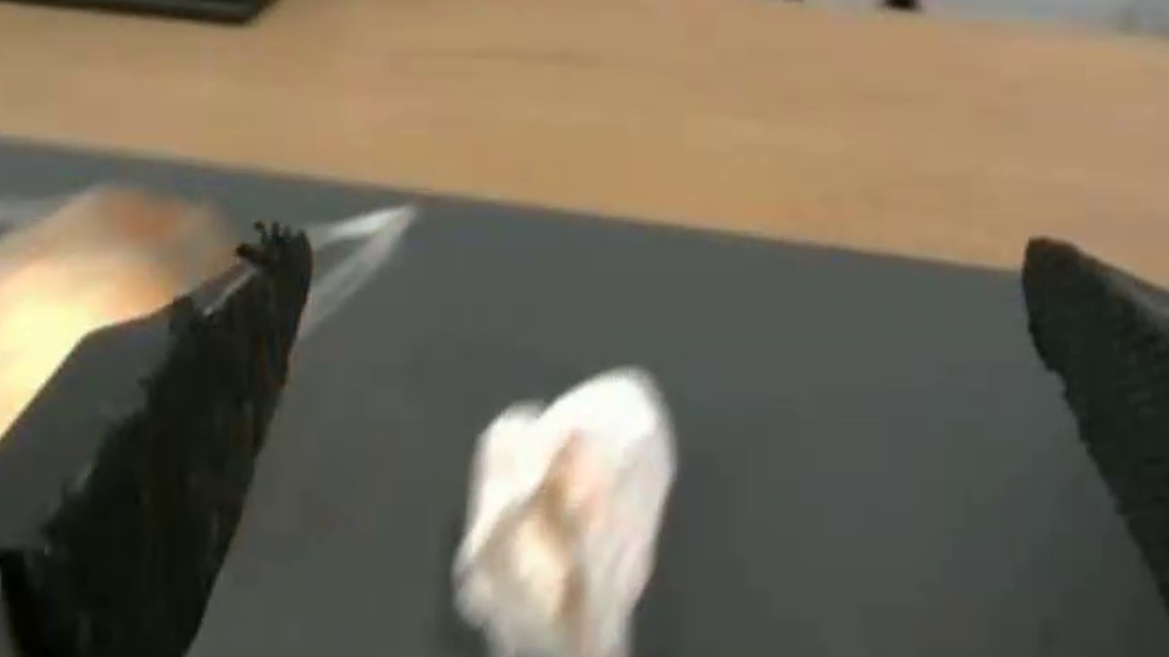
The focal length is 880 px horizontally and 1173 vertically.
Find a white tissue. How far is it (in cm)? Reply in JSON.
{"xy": [574, 472], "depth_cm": 19.0}
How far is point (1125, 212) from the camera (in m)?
0.364
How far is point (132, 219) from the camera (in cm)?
23.1
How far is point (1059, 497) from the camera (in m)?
0.249
